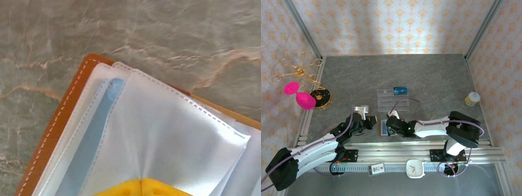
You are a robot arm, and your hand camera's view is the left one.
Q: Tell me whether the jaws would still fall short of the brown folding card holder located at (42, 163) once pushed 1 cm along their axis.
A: Yes
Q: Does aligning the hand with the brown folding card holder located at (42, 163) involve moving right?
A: No
